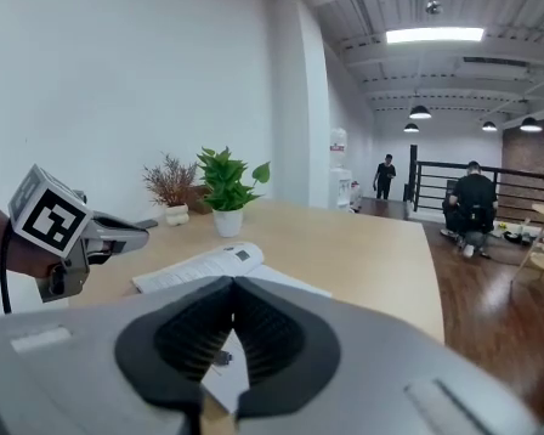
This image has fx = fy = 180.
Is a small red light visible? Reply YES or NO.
NO

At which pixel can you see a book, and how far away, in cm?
(x=208, y=269), 35 centimetres

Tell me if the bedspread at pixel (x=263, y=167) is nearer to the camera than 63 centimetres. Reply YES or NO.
This photo doesn't show any bedspread.

